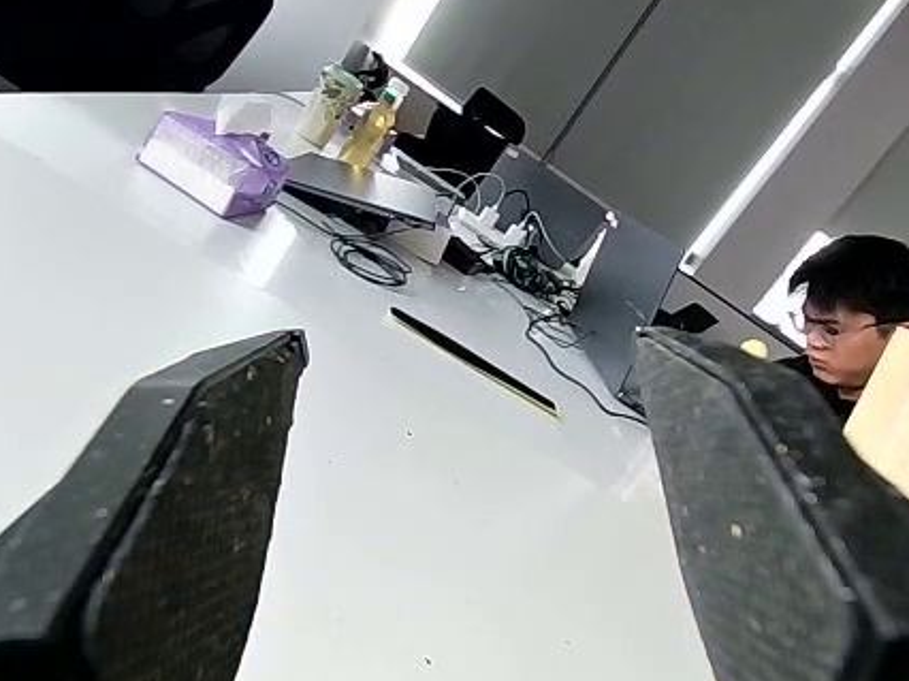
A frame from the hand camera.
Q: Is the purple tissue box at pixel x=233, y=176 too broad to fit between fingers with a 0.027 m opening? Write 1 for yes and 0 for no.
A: 1
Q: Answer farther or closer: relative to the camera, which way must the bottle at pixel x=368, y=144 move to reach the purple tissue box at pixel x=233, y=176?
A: Closer
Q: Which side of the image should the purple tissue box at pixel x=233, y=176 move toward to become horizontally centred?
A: Right
